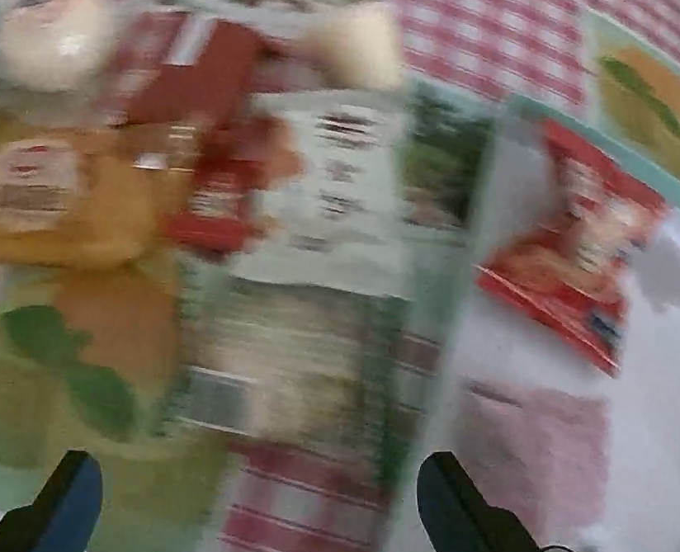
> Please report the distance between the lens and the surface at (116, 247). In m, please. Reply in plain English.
The camera is separated from the surface at (116, 247) by 0.155 m.
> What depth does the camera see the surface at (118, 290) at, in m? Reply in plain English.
In camera coordinates, the surface at (118, 290) has a depth of 0.179 m.
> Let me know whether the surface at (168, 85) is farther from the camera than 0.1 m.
yep
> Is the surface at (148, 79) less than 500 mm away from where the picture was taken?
yep
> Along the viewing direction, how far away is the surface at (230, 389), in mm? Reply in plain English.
In this image, the depth of the surface at (230, 389) is roughly 155 mm.
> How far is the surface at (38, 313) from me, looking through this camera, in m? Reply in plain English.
Along the camera's viewing axis, the surface at (38, 313) is 0.171 m out.
